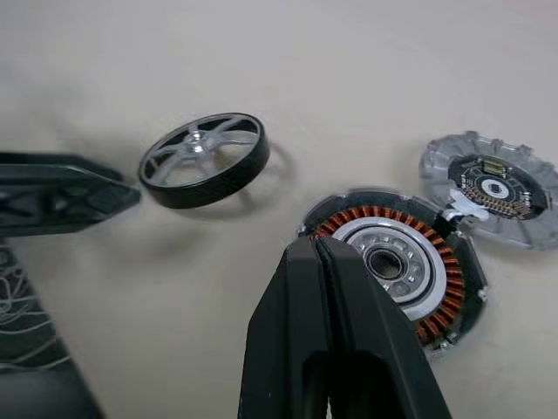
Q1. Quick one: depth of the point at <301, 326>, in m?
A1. 0.062 metres.

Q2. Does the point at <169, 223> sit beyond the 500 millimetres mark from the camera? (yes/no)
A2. No.

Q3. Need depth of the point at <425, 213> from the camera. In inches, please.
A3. 7.4 inches.

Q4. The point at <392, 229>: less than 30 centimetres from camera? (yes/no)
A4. Yes.

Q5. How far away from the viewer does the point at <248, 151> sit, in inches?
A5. 7.5 inches.

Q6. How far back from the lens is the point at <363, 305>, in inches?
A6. 2.6 inches.

